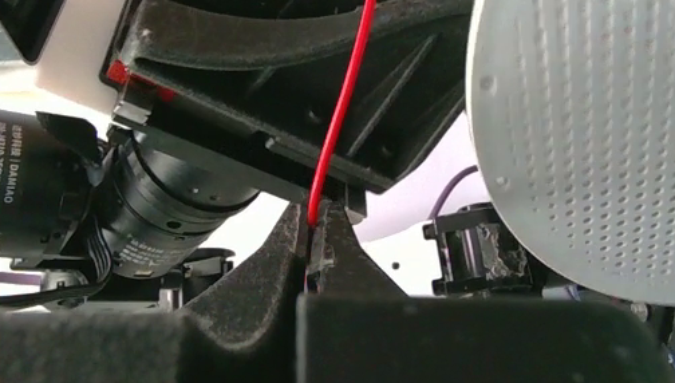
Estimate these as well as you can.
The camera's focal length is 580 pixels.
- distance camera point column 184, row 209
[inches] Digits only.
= 9.0
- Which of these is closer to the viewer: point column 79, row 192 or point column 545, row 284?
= point column 79, row 192
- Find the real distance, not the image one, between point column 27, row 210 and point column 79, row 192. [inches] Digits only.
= 0.8
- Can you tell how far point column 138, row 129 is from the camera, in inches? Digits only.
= 7.0
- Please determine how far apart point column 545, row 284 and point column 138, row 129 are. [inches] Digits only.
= 16.0
